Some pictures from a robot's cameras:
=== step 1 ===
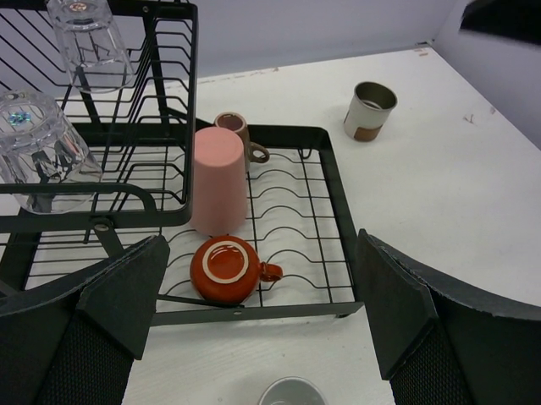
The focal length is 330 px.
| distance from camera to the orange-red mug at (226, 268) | 36 cm. |
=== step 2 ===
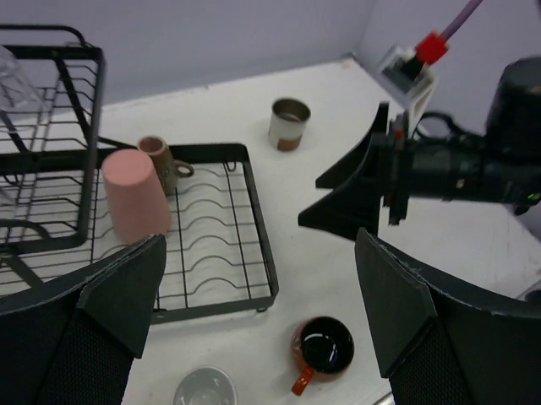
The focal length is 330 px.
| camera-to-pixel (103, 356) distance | 10 cm. |
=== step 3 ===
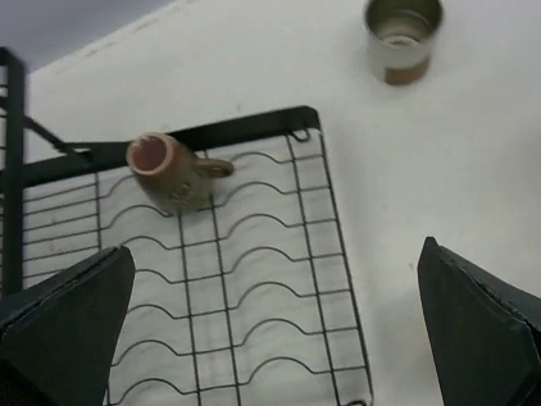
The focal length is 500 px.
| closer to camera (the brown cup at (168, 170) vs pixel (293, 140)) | The brown cup at (168, 170). |
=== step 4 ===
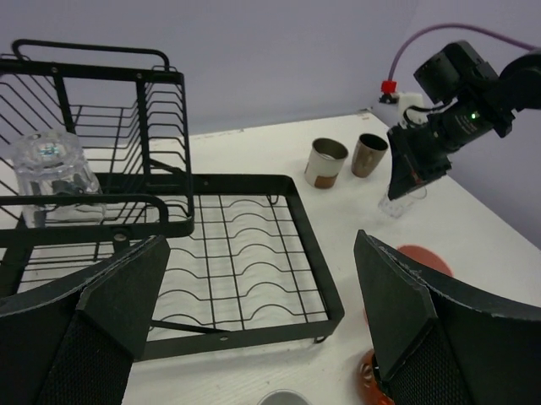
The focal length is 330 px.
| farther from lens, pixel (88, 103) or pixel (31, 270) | Pixel (88, 103). |
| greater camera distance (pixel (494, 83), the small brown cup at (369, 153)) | The small brown cup at (369, 153). |
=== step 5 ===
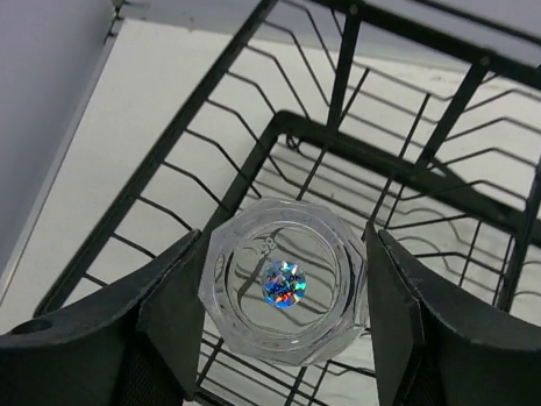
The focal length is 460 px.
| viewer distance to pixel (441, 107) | 54 cm. |
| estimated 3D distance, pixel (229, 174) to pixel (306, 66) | 18 cm. |
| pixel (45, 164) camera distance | 53 cm. |
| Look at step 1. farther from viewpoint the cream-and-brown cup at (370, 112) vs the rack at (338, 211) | The cream-and-brown cup. |
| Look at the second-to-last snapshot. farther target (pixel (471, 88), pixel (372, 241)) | Pixel (471, 88). |
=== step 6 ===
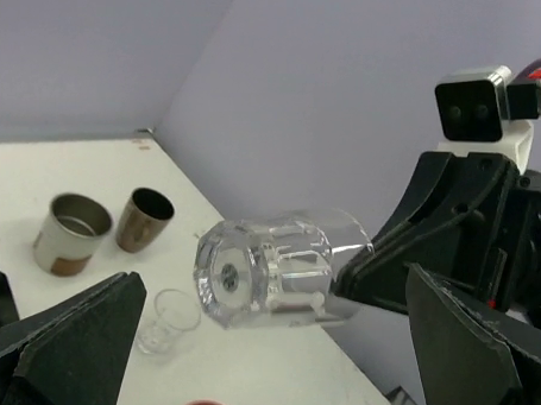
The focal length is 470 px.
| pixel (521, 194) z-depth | 25 cm. |
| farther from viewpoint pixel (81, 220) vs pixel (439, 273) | Pixel (81, 220). |
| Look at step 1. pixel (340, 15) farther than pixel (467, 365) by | 65 cm. |
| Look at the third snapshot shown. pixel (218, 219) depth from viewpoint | 52 cm. |
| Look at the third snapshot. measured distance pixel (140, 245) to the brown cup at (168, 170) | 11 cm. |
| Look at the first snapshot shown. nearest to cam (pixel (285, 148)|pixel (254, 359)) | Pixel (254, 359). |
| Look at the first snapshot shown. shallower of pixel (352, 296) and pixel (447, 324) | Pixel (447, 324). |
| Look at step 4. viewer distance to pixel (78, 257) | 46 cm. |
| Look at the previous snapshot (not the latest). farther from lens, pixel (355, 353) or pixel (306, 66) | Pixel (306, 66). |
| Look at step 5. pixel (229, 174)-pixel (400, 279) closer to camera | Pixel (400, 279). |
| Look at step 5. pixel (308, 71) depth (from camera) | 57 cm. |
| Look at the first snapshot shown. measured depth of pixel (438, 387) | 7 cm. |
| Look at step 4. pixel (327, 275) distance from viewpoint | 47 cm. |
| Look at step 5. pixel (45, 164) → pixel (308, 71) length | 33 cm. |
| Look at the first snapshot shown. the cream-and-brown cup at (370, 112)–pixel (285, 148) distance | 16 cm. |
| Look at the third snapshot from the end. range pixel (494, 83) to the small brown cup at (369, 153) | 33 cm. |
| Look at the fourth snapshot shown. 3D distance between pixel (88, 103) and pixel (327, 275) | 55 cm. |
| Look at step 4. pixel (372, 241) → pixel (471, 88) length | 37 cm. |
